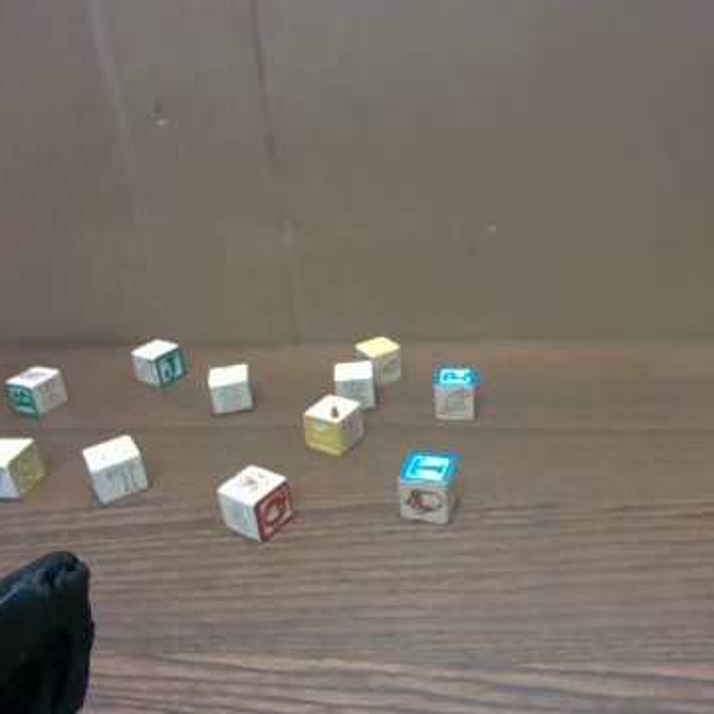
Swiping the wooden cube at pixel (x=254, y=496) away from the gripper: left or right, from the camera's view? left
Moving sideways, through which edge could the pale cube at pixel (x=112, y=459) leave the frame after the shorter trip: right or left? left
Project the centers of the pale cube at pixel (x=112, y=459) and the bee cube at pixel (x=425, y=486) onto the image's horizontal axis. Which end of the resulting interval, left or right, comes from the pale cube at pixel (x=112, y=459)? left
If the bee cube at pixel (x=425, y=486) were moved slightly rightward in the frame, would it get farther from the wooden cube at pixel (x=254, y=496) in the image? yes
